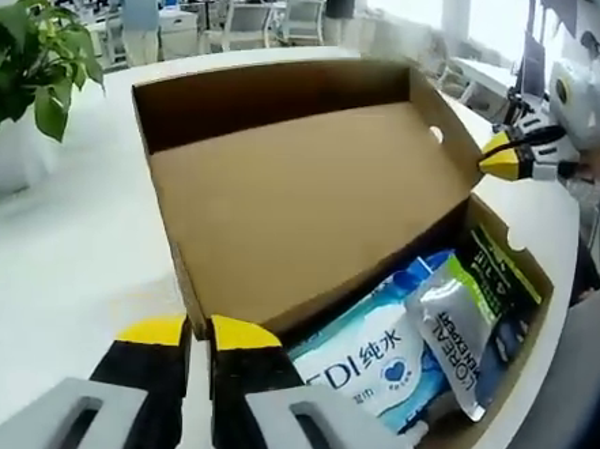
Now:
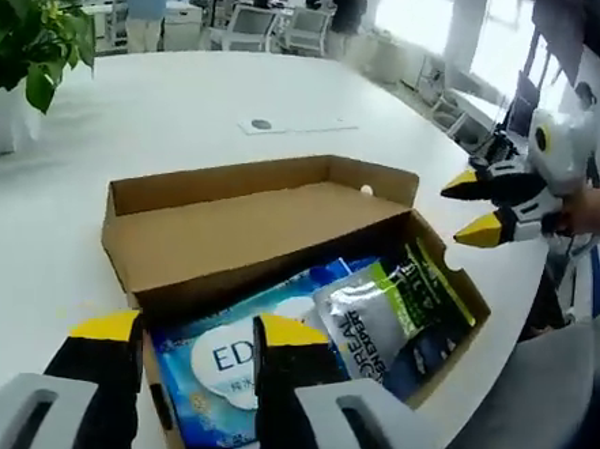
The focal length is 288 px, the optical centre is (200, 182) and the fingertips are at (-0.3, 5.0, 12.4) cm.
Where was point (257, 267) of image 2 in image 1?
[346, 285]
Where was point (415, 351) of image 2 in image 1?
[497, 340]
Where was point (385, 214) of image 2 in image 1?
[449, 202]
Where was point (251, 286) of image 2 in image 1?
[337, 305]
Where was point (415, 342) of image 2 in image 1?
[496, 331]
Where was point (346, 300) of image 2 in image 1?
[434, 301]
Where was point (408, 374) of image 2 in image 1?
[495, 365]
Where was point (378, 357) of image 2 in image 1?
[470, 355]
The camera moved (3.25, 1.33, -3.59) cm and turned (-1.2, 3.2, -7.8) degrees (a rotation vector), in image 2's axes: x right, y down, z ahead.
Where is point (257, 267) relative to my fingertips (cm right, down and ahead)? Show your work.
Same point in image 1: (346, 285)
Lens distortion: too large to triangulate
Depth by eye ~ 19.9 cm
Right of the camera ~ 4.2 cm
Down from the camera ~ 6.1 cm
Offset = (right, down, depth) - fingertips = (4.2, 6.1, 19.9) - (-0.3, 5.0, 12.4) = (4.5, 1.1, 7.5) cm
If I closed now, would that point be between the fingertips? no
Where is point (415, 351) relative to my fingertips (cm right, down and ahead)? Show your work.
Same point in image 1: (497, 340)
Lens distortion: too large to triangulate
Depth by eye ~ 14.7 cm
Right of the camera ~ 16.8 cm
Down from the camera ~ 13.2 cm
Offset = (right, down, depth) - fingertips = (16.8, 13.2, 14.7) - (-0.3, 5.0, 12.4) = (17.1, 8.2, 2.3) cm
If I closed now, would that point be between the fingertips? no
